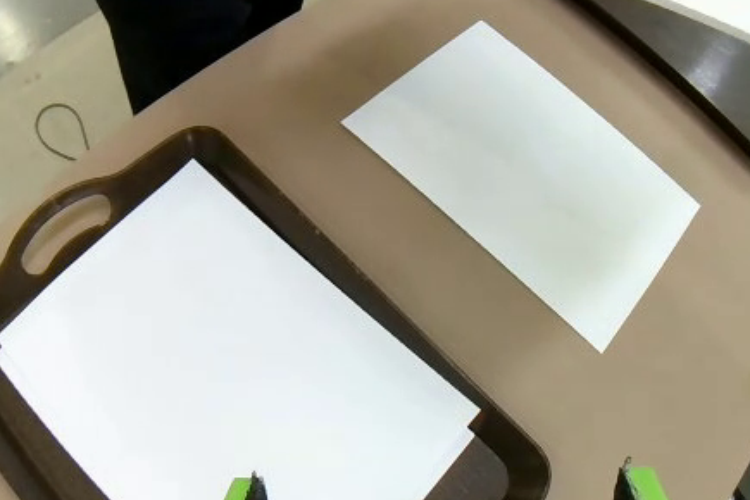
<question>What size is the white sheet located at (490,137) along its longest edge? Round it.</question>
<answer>29 cm</answer>
